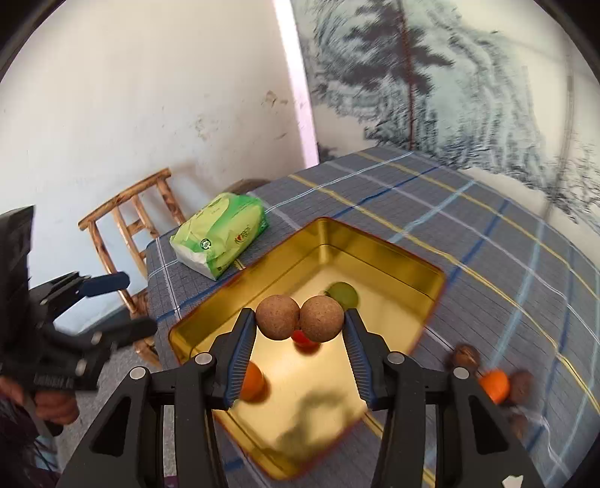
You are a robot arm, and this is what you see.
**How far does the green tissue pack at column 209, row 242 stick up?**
0.066m.

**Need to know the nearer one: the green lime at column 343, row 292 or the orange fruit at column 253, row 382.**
The orange fruit.

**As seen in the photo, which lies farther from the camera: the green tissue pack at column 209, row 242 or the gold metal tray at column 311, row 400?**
The green tissue pack.

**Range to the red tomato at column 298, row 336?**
0.208m.

